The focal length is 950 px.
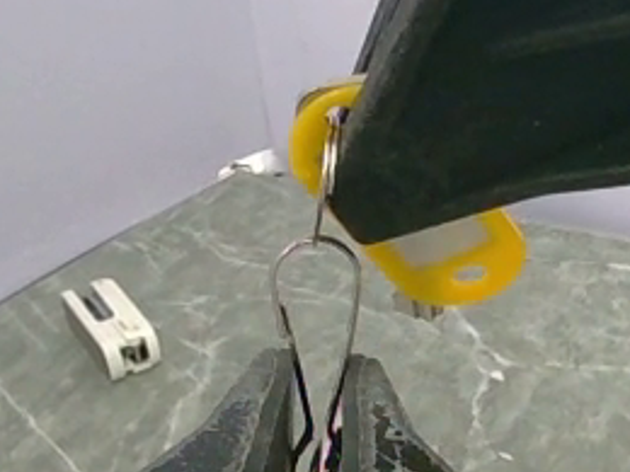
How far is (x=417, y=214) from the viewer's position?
0.13 m

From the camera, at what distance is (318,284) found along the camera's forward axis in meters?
0.70

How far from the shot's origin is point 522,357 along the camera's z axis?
0.58 meters

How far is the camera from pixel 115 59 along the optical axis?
2.667 ft

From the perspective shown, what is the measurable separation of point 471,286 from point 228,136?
79.8 cm

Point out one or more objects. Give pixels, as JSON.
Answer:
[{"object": "keyring", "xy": [316, 243]}]

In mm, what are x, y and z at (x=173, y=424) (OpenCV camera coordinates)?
(-85, 114, 573)

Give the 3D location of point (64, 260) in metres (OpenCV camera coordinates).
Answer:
(-0.212, 0.021, 0.819)

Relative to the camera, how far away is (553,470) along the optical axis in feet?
1.60

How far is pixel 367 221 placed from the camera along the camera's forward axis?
135 millimetres

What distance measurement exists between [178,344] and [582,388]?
0.894 ft

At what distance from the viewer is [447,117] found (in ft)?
0.40

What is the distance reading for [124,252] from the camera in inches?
31.43
